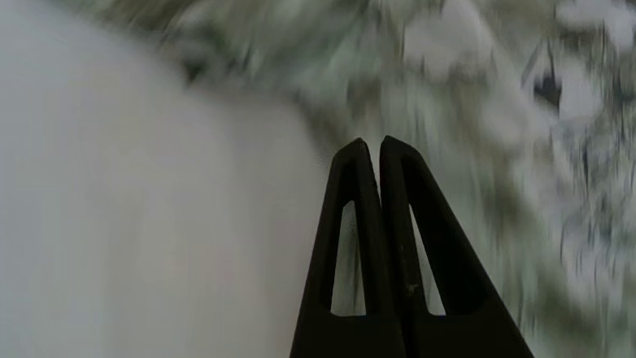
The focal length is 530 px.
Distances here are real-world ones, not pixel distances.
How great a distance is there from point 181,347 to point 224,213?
2.23 inches

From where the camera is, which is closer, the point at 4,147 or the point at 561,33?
the point at 4,147

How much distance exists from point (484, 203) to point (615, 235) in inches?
3.54

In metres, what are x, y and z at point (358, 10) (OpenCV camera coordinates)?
(0.017, -0.072, 0.226)

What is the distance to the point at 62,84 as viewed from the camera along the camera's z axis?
0.219 metres

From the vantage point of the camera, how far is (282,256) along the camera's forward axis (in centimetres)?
23.1

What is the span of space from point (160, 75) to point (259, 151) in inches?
2.15

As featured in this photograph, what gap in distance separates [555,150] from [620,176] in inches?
1.99

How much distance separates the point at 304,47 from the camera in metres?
0.223

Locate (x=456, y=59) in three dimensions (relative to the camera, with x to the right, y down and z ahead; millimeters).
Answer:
(62, -53, 233)

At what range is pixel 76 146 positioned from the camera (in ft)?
0.706

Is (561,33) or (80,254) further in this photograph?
(561,33)

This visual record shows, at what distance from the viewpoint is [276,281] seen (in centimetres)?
22.9

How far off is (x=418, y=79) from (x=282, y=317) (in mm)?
118

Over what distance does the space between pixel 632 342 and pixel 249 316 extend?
188 millimetres

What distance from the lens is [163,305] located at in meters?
0.213

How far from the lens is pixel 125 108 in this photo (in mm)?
225

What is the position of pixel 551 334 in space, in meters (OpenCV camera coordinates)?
(0.106, 0.071, 0.236)

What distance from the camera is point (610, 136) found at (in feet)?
0.881

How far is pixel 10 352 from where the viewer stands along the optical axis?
0.636ft
